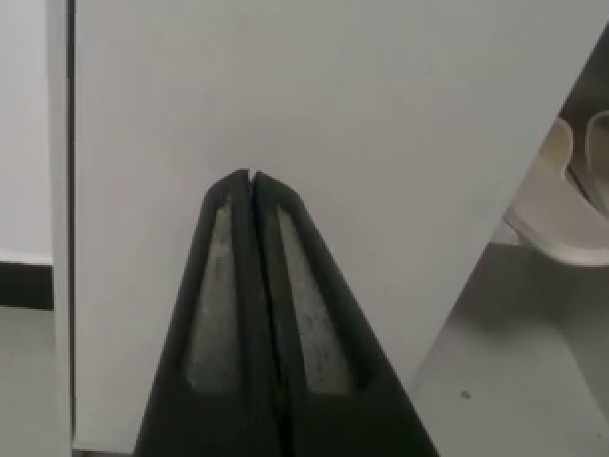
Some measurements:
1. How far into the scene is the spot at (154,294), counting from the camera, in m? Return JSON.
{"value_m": 0.354}
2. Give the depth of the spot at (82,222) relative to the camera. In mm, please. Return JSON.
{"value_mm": 313}
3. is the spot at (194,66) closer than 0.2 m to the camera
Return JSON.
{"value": false}
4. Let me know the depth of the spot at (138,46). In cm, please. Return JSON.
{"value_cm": 25.9}
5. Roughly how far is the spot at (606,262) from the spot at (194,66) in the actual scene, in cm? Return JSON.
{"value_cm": 29.2}
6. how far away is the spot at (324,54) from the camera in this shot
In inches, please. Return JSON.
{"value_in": 10.9}
